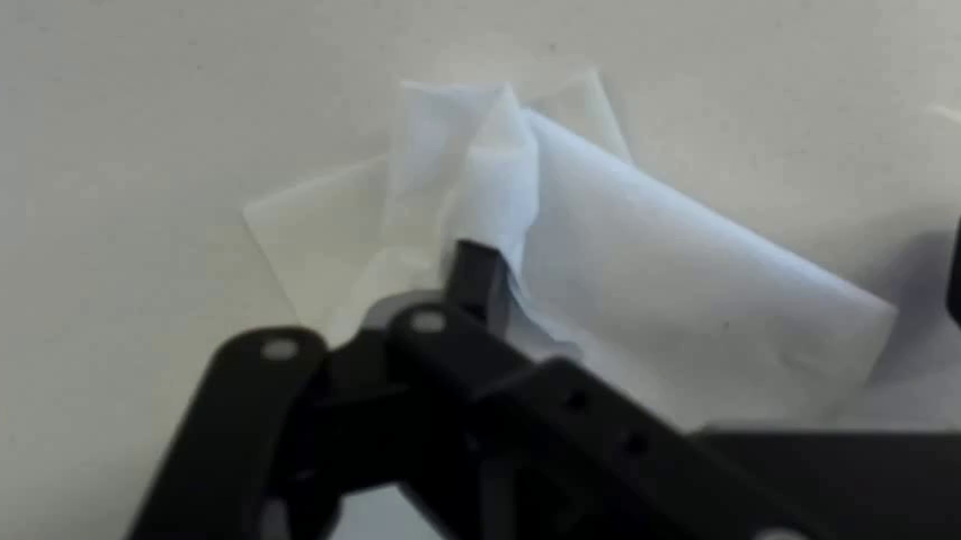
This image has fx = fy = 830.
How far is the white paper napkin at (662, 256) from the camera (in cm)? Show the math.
Actual size ~ 12.2 cm
Endpoints: (327, 176), (893, 311)
Size in pixels = sqrt((893 - 327)**2 + (311 - 176)**2) = 582 px
Depth = focal length * actual size / size in pixels = 830 * 12.2 / 582 = 17.4 cm
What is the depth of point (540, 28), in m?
0.164
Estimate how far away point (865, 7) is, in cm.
15.9
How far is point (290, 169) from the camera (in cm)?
17.5
